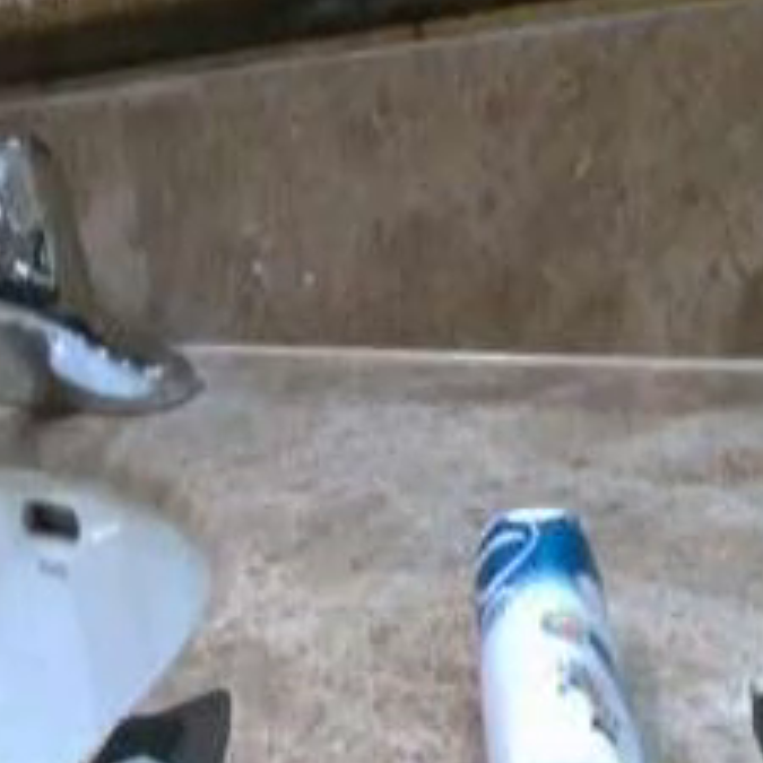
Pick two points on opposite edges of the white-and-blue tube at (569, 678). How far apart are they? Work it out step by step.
Actual size ≈ 3.4 cm
Endpoints: (479, 691), (621, 672)
Apparent size = sqrt((621 - 479)^2 + (691 - 672)^2) = 143 px
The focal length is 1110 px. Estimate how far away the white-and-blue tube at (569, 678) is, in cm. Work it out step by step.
Depth = focal length * actual size / apparent size = 1110 * 3.4 / 143 = 26.4 cm
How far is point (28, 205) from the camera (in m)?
0.584
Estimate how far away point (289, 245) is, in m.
0.616
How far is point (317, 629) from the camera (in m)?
0.376
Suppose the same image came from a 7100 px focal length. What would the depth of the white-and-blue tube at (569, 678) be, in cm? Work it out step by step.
Depth = focal length * actual size / apparent size = 7100 * 3.4 / 143 = 168.8 cm
